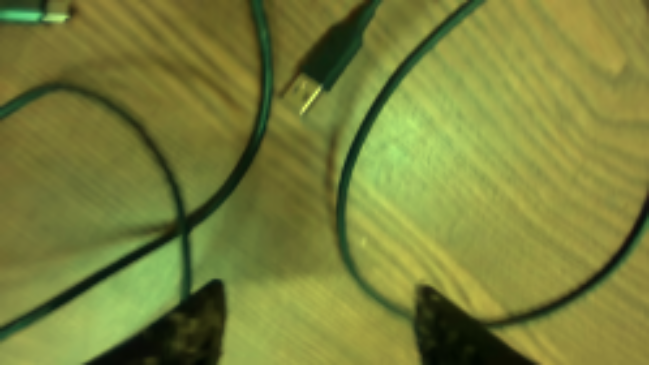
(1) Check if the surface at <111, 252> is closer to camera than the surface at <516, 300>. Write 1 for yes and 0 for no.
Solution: 1
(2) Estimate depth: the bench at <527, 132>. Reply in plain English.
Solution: I'd say 15.6 centimeters.
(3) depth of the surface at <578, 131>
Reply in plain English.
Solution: It's 15.8 centimeters away.
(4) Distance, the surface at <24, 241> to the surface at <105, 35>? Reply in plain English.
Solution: My estimate is 9.7 centimeters.
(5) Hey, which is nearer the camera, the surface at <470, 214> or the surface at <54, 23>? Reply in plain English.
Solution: Should be the surface at <54, 23>.
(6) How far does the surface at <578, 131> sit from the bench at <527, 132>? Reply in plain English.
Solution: About 2.7 centimeters apart.
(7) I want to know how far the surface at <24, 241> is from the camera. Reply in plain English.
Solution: Approximately 14.4 centimeters.
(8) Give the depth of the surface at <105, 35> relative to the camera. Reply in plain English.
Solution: I'd say 12.8 centimeters.
